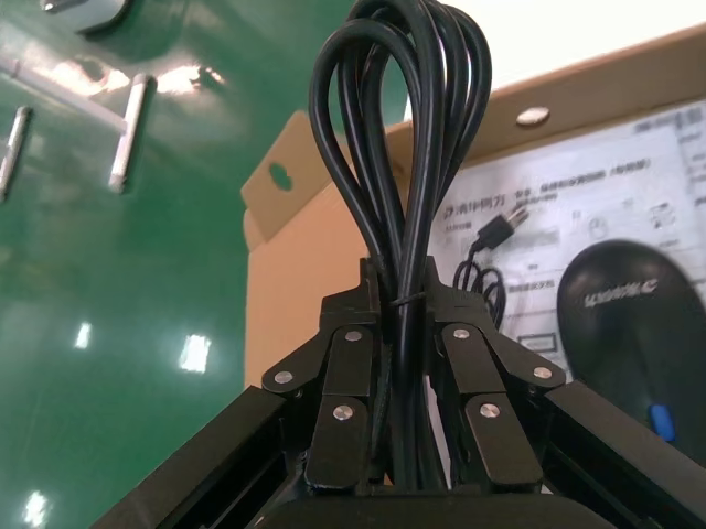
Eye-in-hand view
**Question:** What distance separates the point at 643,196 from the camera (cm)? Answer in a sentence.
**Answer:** The camera sees the point at 643,196 at a depth of 24.4 cm.

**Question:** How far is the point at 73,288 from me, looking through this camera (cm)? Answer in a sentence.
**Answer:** The point at 73,288 appears at a camera distance of 180.6 cm.

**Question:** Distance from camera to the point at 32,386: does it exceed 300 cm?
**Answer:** no

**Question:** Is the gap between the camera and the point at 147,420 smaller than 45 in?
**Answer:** no

